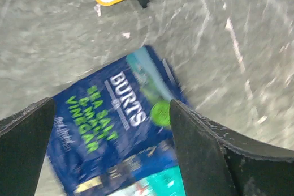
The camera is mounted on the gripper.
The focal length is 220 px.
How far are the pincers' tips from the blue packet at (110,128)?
13.7cm

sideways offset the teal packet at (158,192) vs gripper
right by 5.0cm

